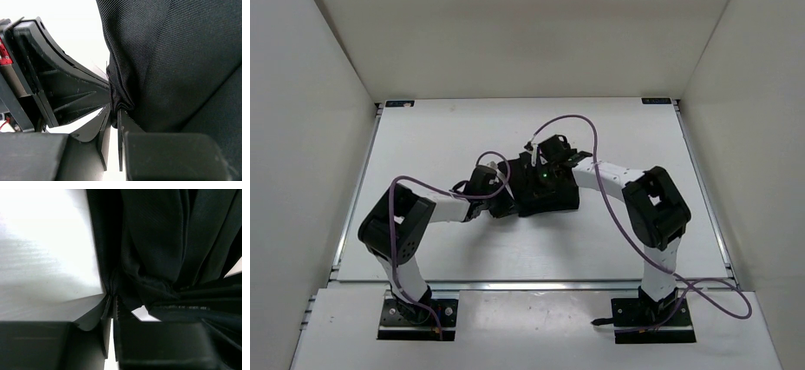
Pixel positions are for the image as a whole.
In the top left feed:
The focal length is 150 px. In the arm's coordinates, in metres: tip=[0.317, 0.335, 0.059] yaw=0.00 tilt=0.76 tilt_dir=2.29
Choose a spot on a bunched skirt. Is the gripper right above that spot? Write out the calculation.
Bunched skirt: at (181, 56)
Where the gripper would land: (114, 109)
Error right in the picture: about 0.054 m
Error up in the picture: about 0.055 m
Picture right, in the arm's axes = (cos(yaw), sin(yaw)) = (cos(0.00), sin(0.00)) = (1.000, 0.000)
Picture up, in the arm's axes = (-sin(yaw), cos(yaw)) = (0.000, 1.000)
Move = error right * picture right + error up * picture up = 0.054 * (1.000, 0.000) + 0.055 * (0.000, 1.000) = (0.054, 0.055) m
Target = tip + move = (0.317, 0.335) + (0.054, 0.055) = (0.371, 0.390) m
Length of the move = sqrt(0.054^2 + 0.055^2) = 0.077 m
Lined up (within 0.02 m)? 0.077 >= 0.02, so no
